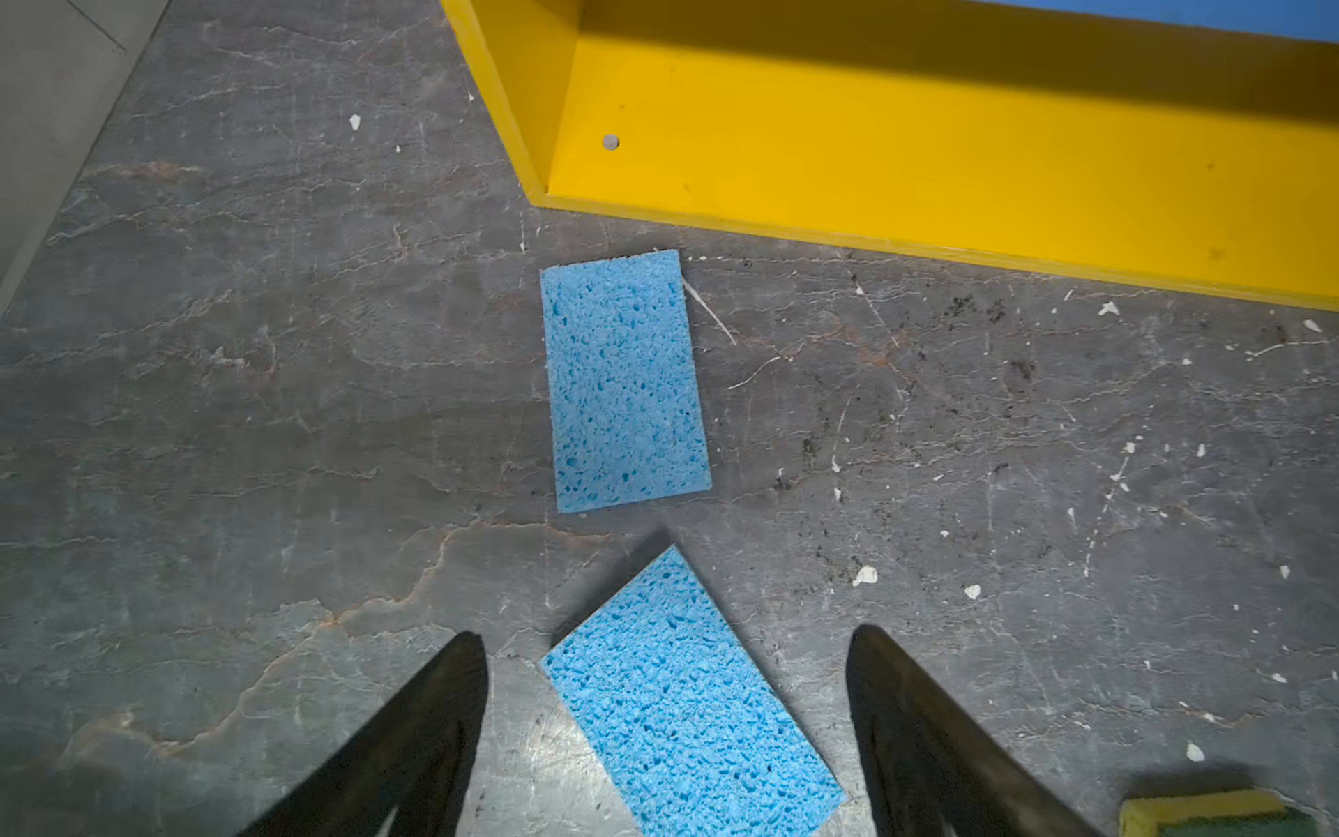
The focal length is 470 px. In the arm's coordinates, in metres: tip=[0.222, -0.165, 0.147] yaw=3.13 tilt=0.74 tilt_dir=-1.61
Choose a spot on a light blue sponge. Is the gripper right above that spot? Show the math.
Light blue sponge: at (713, 765)
Spot straight below the gripper: (655, 596)
Error right in the image ≈ 0.025 m
Error up in the image ≈ -0.064 m
Image right, in the arm's axes = (cos(yaw), sin(yaw)) = (cos(3.13), sin(3.13)) = (-1.000, 0.012)
Image up, in the arm's axes = (-sin(yaw), cos(yaw)) = (-0.012, -1.000)
Move = error right * image right + error up * image up = 0.025 * (-1.000, 0.012) + (-0.064) * (-0.012, -1.000) = (-0.024, 0.064) m
Target = tip + move = (0.222, -0.165) + (-0.024, 0.064) = (0.198, -0.101) m
Distance to move = sqrt((-0.024)^2 + 0.064^2) = 0.068 m
Lined up (within 0.02 m)? 0.068 >= 0.02, so no
